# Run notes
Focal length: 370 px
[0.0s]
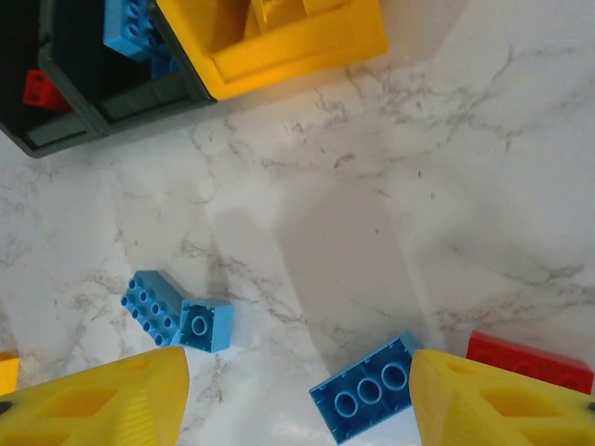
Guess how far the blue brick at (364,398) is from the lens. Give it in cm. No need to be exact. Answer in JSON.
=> {"answer_cm": 19}
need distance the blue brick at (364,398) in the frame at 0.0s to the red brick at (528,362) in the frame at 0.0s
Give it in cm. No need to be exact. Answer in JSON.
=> {"answer_cm": 8}
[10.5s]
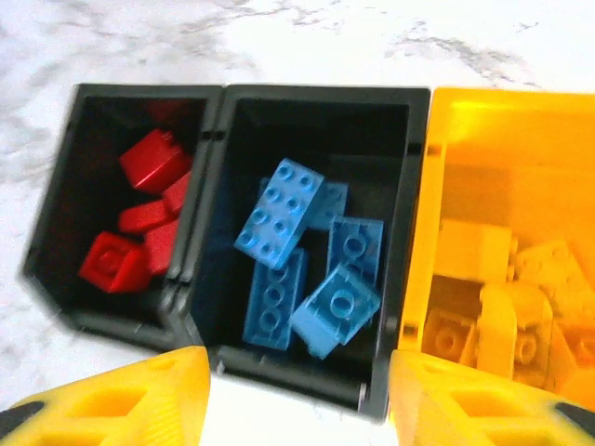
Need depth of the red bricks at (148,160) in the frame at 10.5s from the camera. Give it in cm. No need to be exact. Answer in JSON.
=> {"answer_cm": 29}
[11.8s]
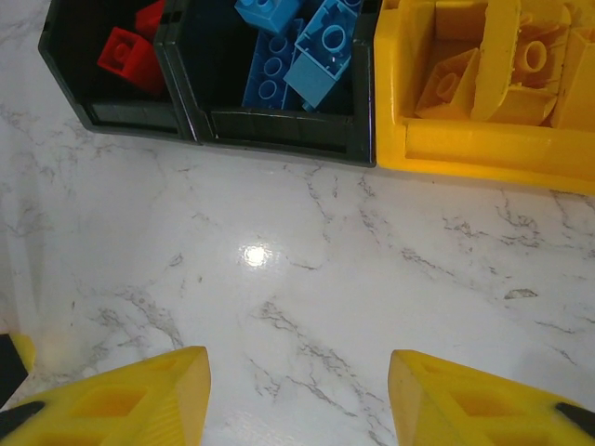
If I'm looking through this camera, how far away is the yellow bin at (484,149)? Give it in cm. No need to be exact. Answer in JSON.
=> {"answer_cm": 17}
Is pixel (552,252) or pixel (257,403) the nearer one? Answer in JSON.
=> {"answer": "pixel (552,252)"}
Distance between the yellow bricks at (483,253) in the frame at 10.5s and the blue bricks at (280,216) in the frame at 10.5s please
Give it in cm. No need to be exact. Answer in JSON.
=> {"answer_cm": 12}
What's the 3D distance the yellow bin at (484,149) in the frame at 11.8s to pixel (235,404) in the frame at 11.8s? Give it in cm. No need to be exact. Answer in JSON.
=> {"answer_cm": 21}
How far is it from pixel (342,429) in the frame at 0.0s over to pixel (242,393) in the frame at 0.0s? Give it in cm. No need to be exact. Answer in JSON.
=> {"answer_cm": 8}
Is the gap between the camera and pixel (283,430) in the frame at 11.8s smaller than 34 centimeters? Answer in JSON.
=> {"answer": true}
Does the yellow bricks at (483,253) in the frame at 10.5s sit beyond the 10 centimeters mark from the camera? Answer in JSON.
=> {"answer": true}
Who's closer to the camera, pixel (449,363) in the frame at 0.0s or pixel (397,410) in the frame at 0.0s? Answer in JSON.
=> {"answer": "pixel (449,363) in the frame at 0.0s"}
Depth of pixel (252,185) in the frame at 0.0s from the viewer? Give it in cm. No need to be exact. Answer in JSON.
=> {"answer_cm": 27}
